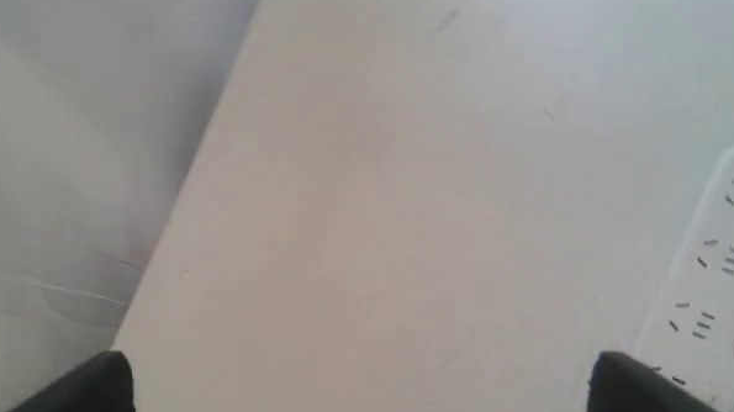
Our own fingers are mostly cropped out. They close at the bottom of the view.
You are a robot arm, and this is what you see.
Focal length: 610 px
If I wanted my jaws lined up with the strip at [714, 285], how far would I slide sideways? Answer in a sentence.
The left/right gap between the gripper fingers and the strip at [714, 285] measures 0.227 m right.

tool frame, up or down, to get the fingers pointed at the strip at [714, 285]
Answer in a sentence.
In the end effector's frame, pointing straight at the strip at [714, 285] requires the gripper to move down.

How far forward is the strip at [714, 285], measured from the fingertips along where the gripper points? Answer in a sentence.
The approach depth from the fingertips to the strip at [714, 285] is about 0.252 m.

